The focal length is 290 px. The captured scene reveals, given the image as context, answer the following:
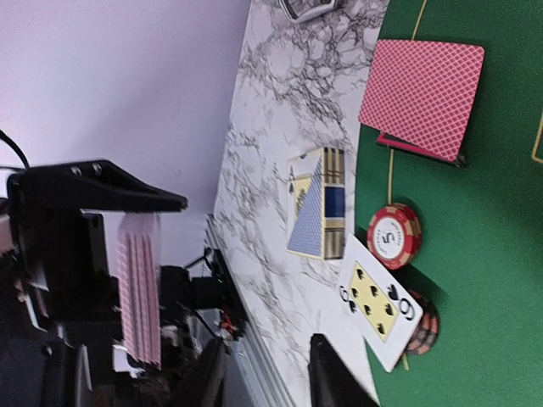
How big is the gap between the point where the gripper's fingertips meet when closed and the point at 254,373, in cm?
37.1

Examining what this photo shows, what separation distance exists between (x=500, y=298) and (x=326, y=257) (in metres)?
0.136

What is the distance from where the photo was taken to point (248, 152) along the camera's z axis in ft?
1.487

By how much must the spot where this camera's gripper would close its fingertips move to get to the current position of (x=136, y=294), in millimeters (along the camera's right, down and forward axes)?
(-51, -16, 9)

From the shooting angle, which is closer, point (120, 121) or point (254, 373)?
point (254, 373)

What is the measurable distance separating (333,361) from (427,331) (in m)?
0.104

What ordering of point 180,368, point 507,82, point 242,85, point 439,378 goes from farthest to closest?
point 180,368 → point 242,85 → point 439,378 → point 507,82

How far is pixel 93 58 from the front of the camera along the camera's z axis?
0.450m

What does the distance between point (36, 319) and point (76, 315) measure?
32mm

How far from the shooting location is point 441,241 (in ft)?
0.472

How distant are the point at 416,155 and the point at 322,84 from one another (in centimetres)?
13.6

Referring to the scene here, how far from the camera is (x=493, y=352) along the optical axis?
102mm

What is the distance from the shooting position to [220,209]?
59.3cm

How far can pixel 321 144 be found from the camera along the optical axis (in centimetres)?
26.5

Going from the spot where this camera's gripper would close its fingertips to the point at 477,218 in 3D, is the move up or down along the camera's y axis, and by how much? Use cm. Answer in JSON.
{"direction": "up", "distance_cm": 4.3}

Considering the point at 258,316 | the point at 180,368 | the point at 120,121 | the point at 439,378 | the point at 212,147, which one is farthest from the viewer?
the point at 180,368

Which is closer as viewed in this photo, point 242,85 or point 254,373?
point 254,373

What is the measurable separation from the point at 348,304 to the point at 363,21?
9.22 inches

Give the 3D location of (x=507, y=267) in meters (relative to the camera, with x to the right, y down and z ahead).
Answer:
(0.117, 0.032, 0.104)

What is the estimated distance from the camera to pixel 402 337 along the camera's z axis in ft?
0.497

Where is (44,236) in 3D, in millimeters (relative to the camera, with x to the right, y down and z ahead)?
(-119, 19, 126)

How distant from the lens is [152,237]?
0.103m

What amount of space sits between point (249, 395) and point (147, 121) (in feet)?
1.798

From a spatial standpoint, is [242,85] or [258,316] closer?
[258,316]

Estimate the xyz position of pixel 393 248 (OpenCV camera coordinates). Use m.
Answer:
(0.079, 0.029, 0.167)

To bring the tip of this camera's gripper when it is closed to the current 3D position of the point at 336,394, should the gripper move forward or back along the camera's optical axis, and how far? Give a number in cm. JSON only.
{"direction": "back", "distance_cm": 3.5}

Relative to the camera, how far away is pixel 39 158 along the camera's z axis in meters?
0.489
